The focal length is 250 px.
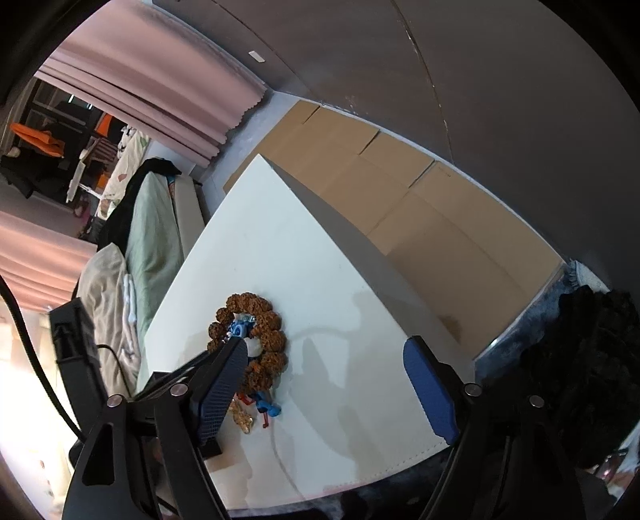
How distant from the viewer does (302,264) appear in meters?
0.203

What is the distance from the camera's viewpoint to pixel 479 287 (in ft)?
1.577

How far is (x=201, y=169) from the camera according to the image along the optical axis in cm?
147.8

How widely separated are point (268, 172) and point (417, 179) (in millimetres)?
520

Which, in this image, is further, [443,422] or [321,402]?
[321,402]

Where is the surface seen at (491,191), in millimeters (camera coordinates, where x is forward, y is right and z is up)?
(499, 434, 215)

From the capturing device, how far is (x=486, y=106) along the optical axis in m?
0.278

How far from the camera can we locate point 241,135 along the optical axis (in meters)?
1.390

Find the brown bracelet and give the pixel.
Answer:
(257,345)

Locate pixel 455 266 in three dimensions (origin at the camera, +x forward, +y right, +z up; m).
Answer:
(0.524, 0.315, 0.021)

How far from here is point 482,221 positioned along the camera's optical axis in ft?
1.655

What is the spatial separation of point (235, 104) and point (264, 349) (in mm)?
1667

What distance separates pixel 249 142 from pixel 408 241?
1187 mm

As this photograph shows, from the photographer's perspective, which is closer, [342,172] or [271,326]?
[271,326]

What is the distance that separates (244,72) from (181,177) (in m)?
0.798

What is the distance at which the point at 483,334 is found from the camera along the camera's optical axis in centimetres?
45.2

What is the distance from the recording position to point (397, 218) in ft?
2.104

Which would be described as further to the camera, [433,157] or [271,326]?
[433,157]
